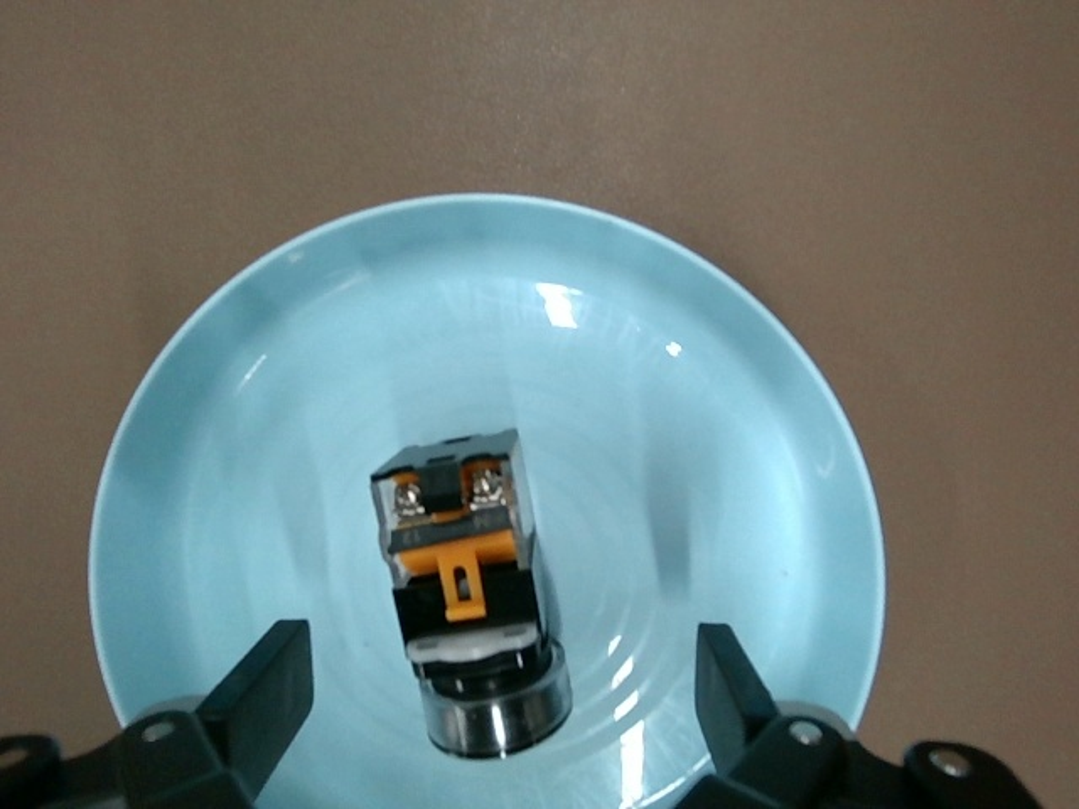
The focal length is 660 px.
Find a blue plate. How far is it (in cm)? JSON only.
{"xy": [702, 492], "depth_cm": 16.5}
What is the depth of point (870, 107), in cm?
16.1
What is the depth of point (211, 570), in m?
0.167
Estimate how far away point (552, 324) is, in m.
0.161
